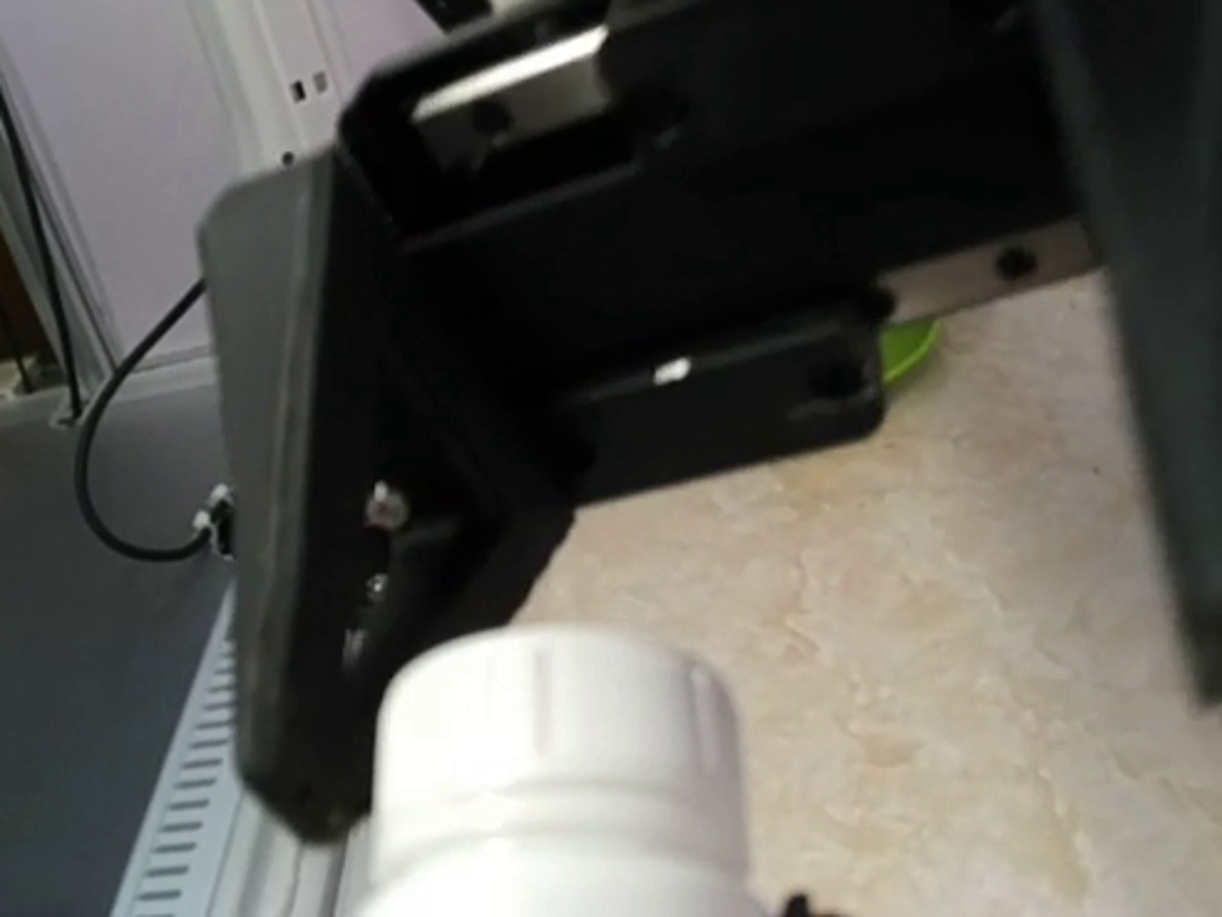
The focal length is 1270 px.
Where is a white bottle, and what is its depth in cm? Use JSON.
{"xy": [555, 761], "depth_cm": 8.4}
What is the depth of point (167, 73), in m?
0.75
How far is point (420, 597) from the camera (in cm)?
15.0
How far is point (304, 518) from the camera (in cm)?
12.2
